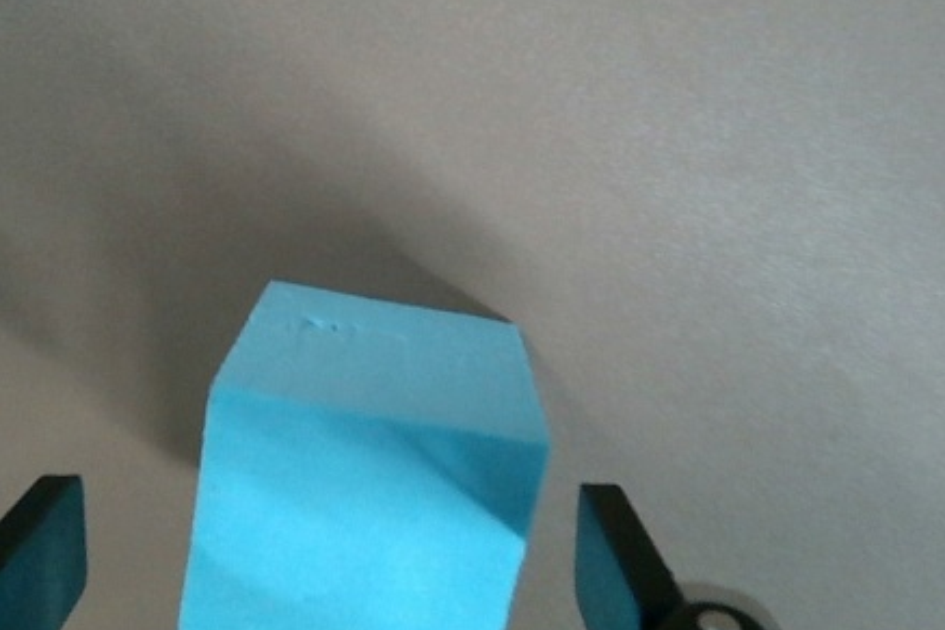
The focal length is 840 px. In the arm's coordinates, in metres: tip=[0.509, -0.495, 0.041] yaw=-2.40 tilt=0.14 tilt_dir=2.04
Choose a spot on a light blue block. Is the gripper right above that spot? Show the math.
Light blue block: at (360, 525)
Spot straight below the gripper: (332, 525)
Offset right in the image ≈ 0.007 m
Offset up in the image ≈ 0.009 m
Image right, in the arm's axes = (cos(yaw), sin(yaw)) = (cos(-2.40), sin(-2.40)) = (-0.737, -0.675)
Image up, in the arm's axes = (-sin(yaw), cos(yaw)) = (0.675, -0.737)
Move = offset right × image right + offset up × image up = 0.007 × (-0.737, -0.675) + 0.009 × (0.675, -0.737) = (0.001, -0.011) m
Goal = tip + move = (0.509, -0.495) + (0.001, -0.011) = (0.510, -0.506) m
Length of the move = √(0.001² + (-0.011)²) = 0.011 m
Lined up (within 0.02 m)? 0.011 < 0.02, so yes
